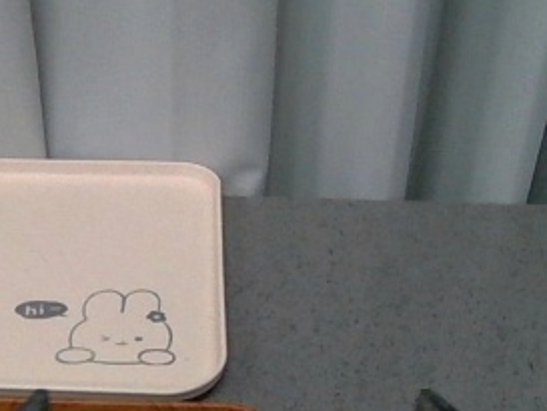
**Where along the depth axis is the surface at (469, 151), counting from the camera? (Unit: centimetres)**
Roughly 66.2 centimetres from the viewpoint.

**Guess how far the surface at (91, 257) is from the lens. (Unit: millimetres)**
I'd estimate 543 millimetres.

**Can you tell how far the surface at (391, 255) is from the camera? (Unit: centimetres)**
Maybe 57.9 centimetres.

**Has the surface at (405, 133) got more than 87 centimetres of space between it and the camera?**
nope

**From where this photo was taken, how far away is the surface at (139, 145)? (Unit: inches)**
Roughly 24.9 inches from the viewpoint.

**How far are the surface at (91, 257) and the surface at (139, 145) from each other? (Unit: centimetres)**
Looks like 12.4 centimetres.

